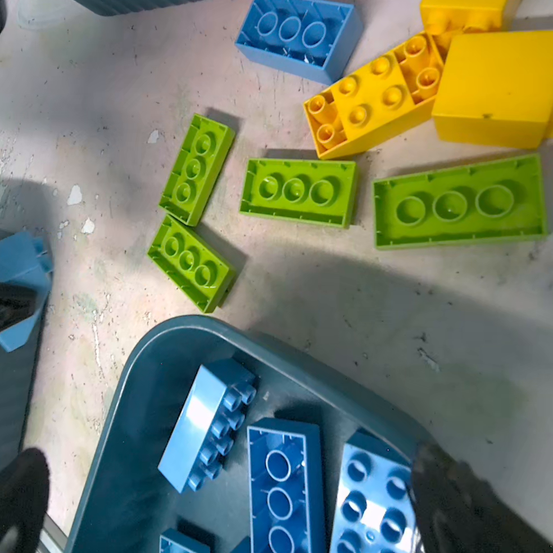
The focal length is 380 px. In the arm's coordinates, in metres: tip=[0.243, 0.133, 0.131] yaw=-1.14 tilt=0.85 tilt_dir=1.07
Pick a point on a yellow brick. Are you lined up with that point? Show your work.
Yellow brick: pixel (511, 73)
Going straight down, the gripper lands at: (351, 390)
Error right in the image ~ 0.076 m
Error up in the image ~ 0.117 m
Image right, in the arm's axes = (cos(yaw), sin(yaw)) = (cos(-1.14), sin(-1.14)) = (0.418, -0.909)
Image up, in the arm's axes = (-sin(yaw), cos(yaw)) = (0.909, 0.418)
Move = error right * image right + error up * image up = 0.076 * (0.418, -0.909) + 0.117 * (0.909, 0.418) = (0.138, -0.020) m
Target = tip + move = (0.243, 0.133) + (0.138, -0.020) = (0.381, 0.113) m
Length of the move = sqrt(0.138**2 + (-0.020)**2) = 0.139 m
Lined up (within 0.02 m)? 0.139 >= 0.02, so no
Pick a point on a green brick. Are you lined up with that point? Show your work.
Green brick: pixel (208, 141)
Going straight down, the gripper lands at: (351, 390)
Error right in the image ~ -0.081 m
Error up in the image ~ 0.141 m
Image right, in the arm's axes = (cos(yaw), sin(yaw)) = (cos(-1.14), sin(-1.14)) = (0.418, -0.909)
Image up, in the arm's axes = (-sin(yaw), cos(yaw)) = (0.909, 0.418)
Move = error right * image right + error up * image up = -0.081 * (0.418, -0.909) + 0.141 * (0.909, 0.418) = (0.094, 0.133) m
Target = tip + move = (0.243, 0.133) + (0.094, 0.133) = (0.337, 0.266) m
Length of the move = sqrt(0.094**2 + 0.133**2) = 0.163 m
Lined up (within 0.02 m)? 0.163 >= 0.02, so no
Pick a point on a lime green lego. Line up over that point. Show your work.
Lime green lego: pixel (477, 202)
Going straight down, the gripper lands at: (351, 390)
Error right in the image ~ 0.061 m
Error up in the image ~ 0.078 m
Image right, in the arm's axes = (cos(yaw), sin(yaw)) = (cos(-1.14), sin(-1.14)) = (0.418, -0.909)
Image up, in the arm's axes = (-sin(yaw), cos(yaw)) = (0.909, 0.418)
Move = error right * image right + error up * image up = 0.061 * (0.418, -0.909) + 0.078 * (0.909, 0.418) = (0.096, -0.023) m
Target = tip + move = (0.243, 0.133) + (0.096, -0.023) = (0.339, 0.110) m
Length of the move = sqrt(0.096**2 + (-0.023)**2) = 0.099 m
Lined up before moving (within 0.02 m)? 0.099 >= 0.02, so no
